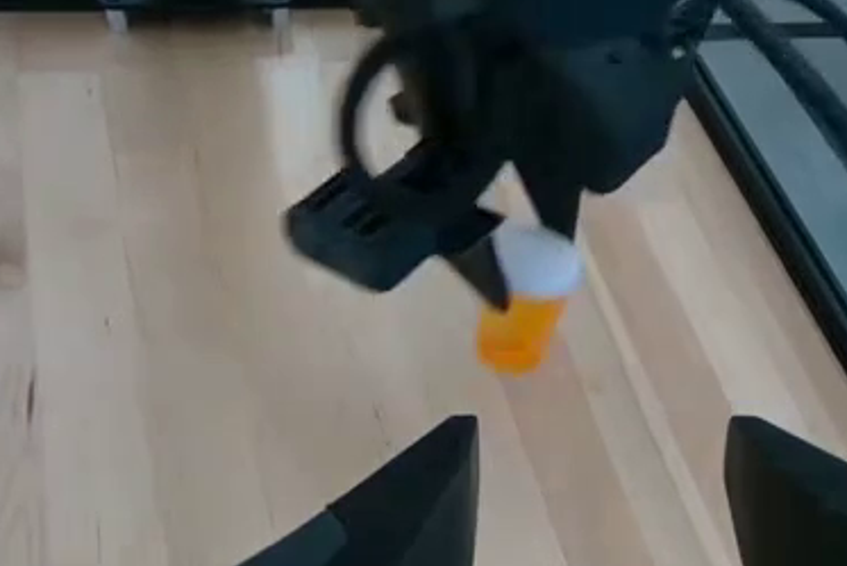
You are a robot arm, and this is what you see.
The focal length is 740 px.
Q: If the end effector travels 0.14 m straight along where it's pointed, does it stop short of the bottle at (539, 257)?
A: Yes
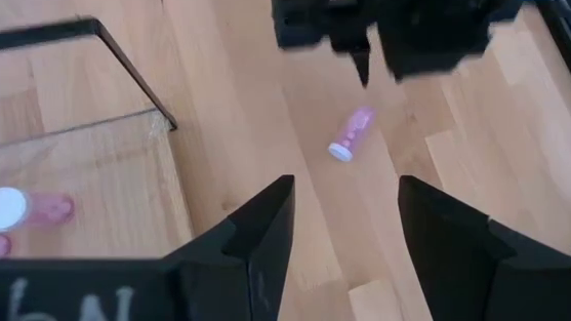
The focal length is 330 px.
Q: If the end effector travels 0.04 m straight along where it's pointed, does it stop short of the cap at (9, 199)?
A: Yes
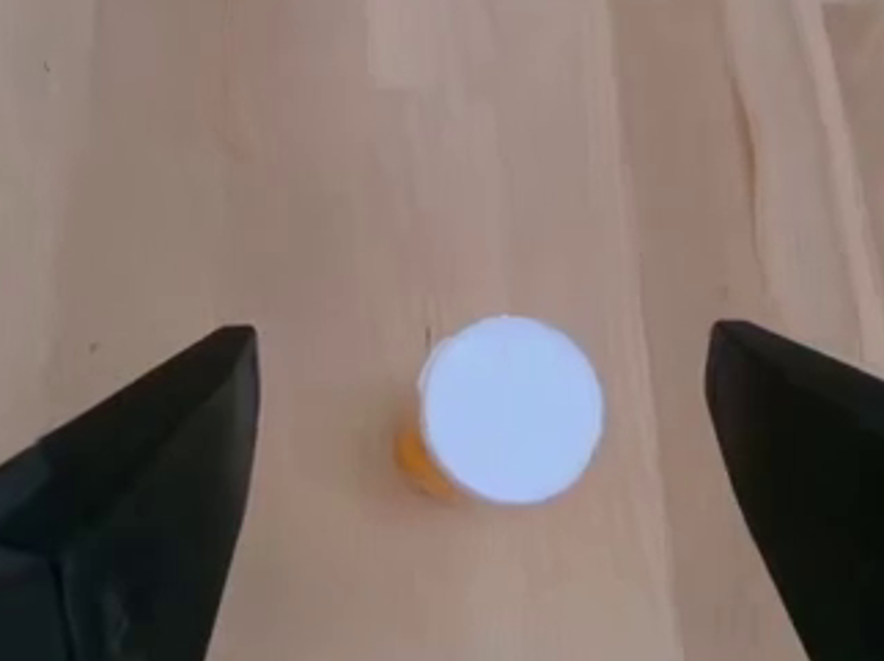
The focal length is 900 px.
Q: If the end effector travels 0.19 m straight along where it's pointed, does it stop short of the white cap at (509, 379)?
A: No
